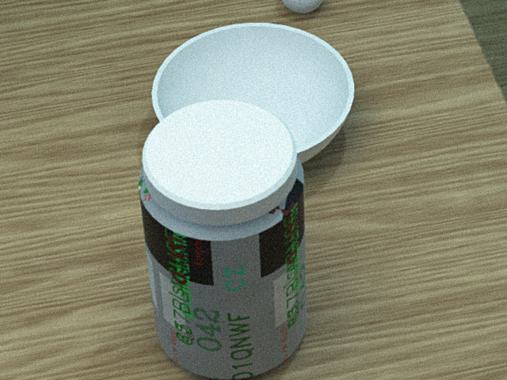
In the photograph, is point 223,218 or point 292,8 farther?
point 292,8

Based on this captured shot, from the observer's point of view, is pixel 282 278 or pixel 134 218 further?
pixel 134 218

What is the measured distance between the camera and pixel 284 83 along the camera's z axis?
1.051 meters

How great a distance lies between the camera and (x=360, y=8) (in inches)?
43.79

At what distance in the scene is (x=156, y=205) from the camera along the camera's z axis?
2.751 ft

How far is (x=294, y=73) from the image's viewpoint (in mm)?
1049

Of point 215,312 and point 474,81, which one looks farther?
point 474,81

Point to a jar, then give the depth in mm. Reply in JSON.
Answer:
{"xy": [225, 238], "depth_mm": 827}

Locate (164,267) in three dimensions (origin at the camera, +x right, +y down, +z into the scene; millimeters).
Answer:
(-44, 38, 860)

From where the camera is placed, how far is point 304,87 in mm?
1045

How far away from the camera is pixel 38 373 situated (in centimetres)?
91.9

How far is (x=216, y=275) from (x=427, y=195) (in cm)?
19.6

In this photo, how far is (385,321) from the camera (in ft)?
3.068

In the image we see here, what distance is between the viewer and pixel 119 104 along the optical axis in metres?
1.059

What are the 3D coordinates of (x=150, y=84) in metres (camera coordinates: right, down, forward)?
(-0.063, -0.065, 1.070)

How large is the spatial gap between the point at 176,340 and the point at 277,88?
0.215 metres

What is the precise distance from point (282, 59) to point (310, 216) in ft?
0.370
